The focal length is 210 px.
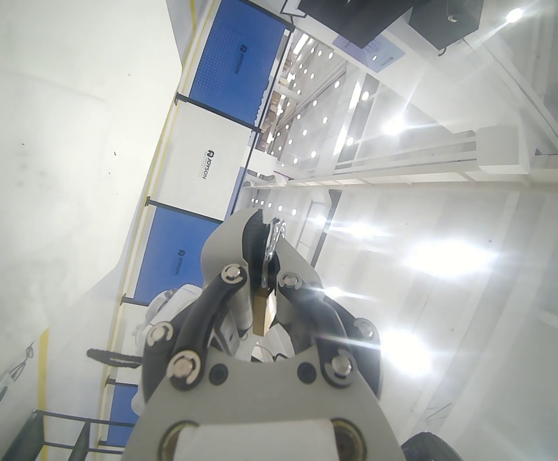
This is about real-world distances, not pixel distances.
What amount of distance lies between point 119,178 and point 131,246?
306.1 cm

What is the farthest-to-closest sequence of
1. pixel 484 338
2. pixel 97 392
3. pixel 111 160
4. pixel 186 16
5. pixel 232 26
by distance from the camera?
pixel 484 338 → pixel 97 392 → pixel 232 26 → pixel 186 16 → pixel 111 160

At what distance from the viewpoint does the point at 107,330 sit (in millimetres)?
2857

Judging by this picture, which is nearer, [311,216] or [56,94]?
[56,94]

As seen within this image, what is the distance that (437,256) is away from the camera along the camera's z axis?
410.9 centimetres

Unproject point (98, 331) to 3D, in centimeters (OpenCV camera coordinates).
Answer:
(-216.3, 126.4, 248.6)

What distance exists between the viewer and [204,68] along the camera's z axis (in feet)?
8.51

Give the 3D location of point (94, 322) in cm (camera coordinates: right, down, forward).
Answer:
(-202.8, 105.1, 228.7)

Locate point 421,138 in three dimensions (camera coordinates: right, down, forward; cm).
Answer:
(290.5, -177.5, 386.2)

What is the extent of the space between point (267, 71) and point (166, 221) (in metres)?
2.50

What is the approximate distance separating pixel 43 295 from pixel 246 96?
3.13 meters

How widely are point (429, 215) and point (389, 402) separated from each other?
410.2cm

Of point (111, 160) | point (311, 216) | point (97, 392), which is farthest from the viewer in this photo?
point (311, 216)

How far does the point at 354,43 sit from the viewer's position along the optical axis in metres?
2.02

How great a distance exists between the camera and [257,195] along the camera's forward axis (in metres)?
7.54

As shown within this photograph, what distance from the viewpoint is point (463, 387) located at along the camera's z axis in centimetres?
382.6

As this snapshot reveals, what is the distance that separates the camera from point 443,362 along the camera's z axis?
158.61 inches

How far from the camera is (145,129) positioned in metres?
0.47

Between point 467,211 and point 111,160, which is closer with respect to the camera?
point 111,160

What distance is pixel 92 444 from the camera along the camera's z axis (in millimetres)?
3139

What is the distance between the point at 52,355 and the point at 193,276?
6.135ft

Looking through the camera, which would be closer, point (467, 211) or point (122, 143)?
point (122, 143)

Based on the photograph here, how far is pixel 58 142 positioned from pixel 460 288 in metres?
5.55
